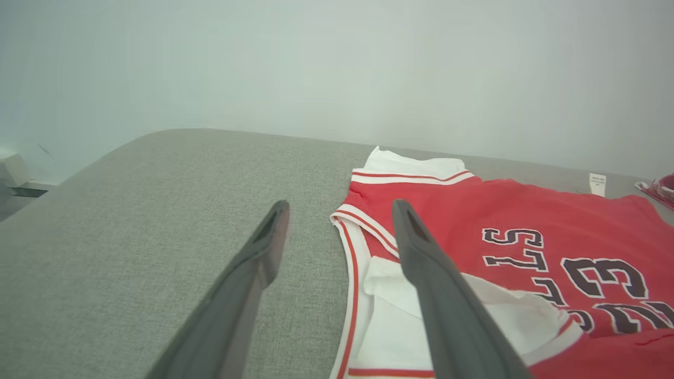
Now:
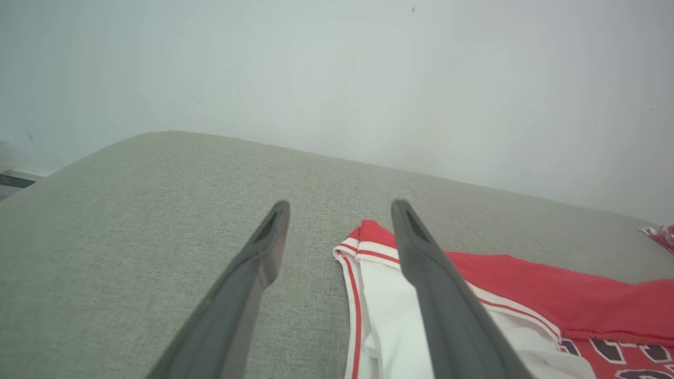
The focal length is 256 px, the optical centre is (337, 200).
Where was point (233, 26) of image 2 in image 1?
[224, 23]
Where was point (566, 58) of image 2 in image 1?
[550, 23]
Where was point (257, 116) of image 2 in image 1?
[254, 108]
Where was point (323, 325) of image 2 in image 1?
[326, 276]
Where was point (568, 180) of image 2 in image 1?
[564, 145]
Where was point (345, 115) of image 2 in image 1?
[339, 99]
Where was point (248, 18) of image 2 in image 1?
[238, 14]
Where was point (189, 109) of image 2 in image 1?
[190, 108]
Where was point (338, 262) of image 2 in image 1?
[335, 226]
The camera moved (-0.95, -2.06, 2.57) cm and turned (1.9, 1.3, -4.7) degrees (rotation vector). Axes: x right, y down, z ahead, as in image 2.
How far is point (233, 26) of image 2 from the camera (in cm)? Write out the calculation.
In image 1: (224, 23)
Lens distortion: small
With the camera's turn undone = (224, 23) rotated by (-1.9, -1.3, 4.7) degrees = (234, 25)
Disparity in x = 234 - 233 = 1 px, too small to triangulate
Depth by eye ≈ 47.7 cm
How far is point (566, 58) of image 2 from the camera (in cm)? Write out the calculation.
In image 1: (550, 23)
Lens distortion: too large to triangulate
Depth by eye ≈ 47.5 cm
